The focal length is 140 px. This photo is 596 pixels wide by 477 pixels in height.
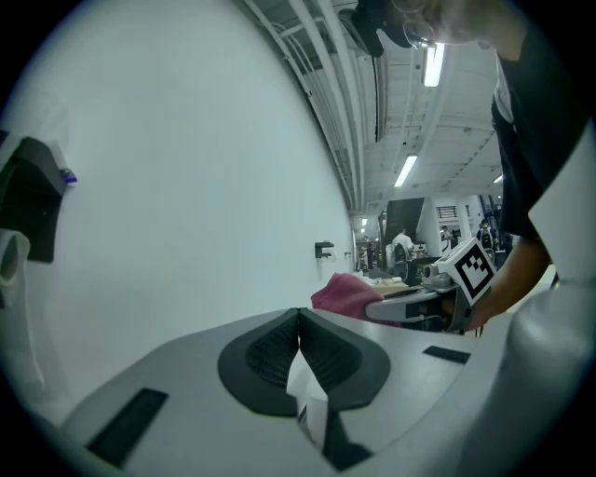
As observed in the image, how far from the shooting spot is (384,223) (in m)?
4.86

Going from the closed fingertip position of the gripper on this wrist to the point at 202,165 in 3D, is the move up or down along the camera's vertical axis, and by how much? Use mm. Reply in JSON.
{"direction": "up", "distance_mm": 208}

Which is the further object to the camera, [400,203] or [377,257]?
[377,257]

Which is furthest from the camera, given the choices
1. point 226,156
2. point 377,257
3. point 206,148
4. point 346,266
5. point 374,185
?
point 377,257

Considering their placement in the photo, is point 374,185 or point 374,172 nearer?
point 374,172

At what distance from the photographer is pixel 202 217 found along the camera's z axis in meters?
0.25

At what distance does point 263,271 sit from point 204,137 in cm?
38.7

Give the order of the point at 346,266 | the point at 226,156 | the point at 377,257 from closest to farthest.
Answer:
the point at 226,156 < the point at 346,266 < the point at 377,257

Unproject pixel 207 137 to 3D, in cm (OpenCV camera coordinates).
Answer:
(-21.3, -23.3, 25.2)

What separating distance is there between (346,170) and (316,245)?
7.292 ft

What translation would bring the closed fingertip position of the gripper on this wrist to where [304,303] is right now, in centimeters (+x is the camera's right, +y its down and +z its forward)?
(1.9, 27.4, 54.8)

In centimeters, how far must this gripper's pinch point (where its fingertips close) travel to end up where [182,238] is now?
24.4

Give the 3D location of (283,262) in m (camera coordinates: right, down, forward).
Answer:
(-0.057, 0.095, 0.525)

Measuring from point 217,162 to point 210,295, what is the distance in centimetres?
30.1

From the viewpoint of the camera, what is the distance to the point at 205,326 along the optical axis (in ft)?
0.73

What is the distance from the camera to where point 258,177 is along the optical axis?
428 millimetres

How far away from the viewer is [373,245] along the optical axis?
5.29 metres

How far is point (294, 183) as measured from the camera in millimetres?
694

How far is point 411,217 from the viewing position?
3.92 m

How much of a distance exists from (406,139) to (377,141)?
0.77m

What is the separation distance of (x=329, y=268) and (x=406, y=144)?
2.68m

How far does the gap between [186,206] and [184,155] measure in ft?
0.35

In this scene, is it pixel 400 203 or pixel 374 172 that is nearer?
pixel 374 172

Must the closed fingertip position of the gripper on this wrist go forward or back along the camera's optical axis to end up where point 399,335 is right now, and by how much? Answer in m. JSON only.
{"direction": "back", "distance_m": 0.056}

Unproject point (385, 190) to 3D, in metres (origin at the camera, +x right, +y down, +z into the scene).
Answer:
(2.453, -1.329, 3.522)

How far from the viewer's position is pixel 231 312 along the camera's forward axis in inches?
11.26

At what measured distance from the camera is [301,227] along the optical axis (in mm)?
716
